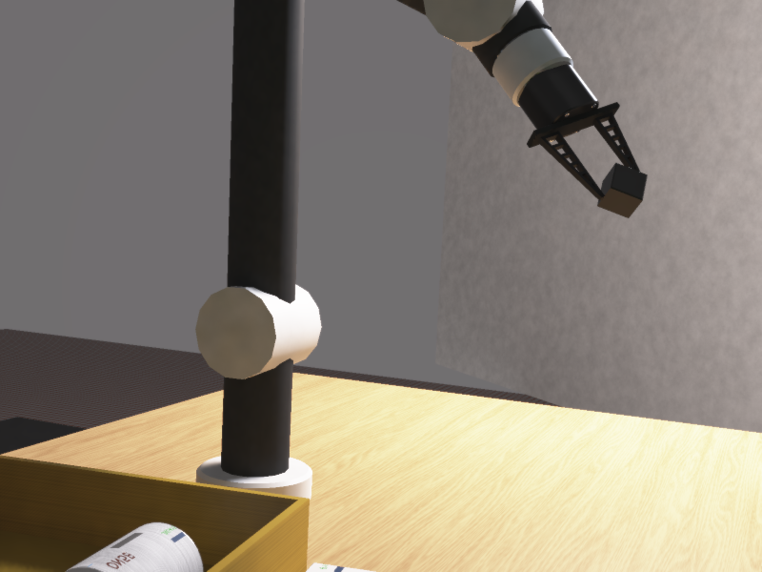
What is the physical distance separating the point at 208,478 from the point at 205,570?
7.33 inches

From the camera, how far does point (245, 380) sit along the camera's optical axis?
1.031 meters

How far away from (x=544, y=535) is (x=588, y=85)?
3.964 meters

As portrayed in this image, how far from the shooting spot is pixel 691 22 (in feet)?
13.318

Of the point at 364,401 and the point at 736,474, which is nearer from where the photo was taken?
the point at 736,474

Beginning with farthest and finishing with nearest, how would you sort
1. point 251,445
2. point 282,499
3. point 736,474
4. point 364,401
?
1. point 364,401
2. point 736,474
3. point 251,445
4. point 282,499

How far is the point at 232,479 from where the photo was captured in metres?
1.028

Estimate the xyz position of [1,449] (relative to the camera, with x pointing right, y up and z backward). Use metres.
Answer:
(-0.982, -0.423, -2.465)

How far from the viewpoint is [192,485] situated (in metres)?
0.868

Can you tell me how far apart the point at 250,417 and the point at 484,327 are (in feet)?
14.811

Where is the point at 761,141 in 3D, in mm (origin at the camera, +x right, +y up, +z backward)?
(1490, 565, -3729)

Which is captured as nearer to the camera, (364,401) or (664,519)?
(664,519)

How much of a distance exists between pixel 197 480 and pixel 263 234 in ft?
0.923

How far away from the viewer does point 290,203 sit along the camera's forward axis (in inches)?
40.62

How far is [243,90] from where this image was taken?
1.011 meters

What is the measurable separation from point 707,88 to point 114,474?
3627mm

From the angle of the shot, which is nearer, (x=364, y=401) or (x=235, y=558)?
(x=235, y=558)

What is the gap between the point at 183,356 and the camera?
5802 millimetres

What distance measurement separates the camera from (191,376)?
5174mm

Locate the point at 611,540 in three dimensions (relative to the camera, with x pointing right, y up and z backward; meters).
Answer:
(0.242, -0.266, -0.997)

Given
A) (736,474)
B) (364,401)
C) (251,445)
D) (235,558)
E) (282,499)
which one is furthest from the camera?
(364,401)

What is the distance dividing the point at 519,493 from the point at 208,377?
13.712ft

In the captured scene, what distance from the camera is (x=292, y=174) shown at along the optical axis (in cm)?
103.0
